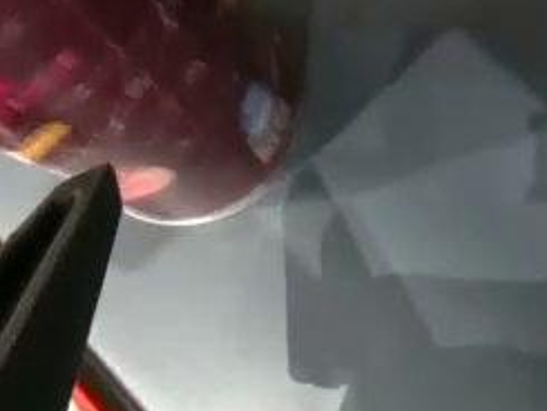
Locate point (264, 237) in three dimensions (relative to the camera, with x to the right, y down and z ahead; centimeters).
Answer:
(-0.2, 1.0, 22.1)

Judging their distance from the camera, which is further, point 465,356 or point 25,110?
point 465,356

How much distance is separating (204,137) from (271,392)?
8.1 centimetres

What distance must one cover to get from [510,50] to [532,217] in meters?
0.054

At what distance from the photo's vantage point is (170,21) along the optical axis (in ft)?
0.448

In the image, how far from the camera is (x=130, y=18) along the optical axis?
0.125 m

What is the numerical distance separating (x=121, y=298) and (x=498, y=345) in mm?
113

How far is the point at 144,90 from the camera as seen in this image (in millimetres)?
141

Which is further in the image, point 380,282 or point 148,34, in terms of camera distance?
point 380,282

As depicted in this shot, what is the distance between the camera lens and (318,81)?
23.0 cm

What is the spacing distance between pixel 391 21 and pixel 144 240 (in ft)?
0.341

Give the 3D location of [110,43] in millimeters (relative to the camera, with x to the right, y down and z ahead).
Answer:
(-27, -27, 124)

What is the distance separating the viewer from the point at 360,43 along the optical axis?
230 millimetres

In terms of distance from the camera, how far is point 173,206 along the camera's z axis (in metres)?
0.203

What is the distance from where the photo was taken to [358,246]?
8.48 inches

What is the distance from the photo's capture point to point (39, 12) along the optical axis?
10.8cm

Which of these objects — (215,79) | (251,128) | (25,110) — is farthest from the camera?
(251,128)

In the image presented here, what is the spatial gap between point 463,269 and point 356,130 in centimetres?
5.4

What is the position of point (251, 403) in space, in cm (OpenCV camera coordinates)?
(-0.6, 5.7, 21.1)

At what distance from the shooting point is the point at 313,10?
0.236 meters

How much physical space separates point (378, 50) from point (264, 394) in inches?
4.38

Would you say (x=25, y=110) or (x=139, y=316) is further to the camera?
(x=139, y=316)

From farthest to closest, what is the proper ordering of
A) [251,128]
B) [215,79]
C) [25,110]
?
1. [251,128]
2. [215,79]
3. [25,110]
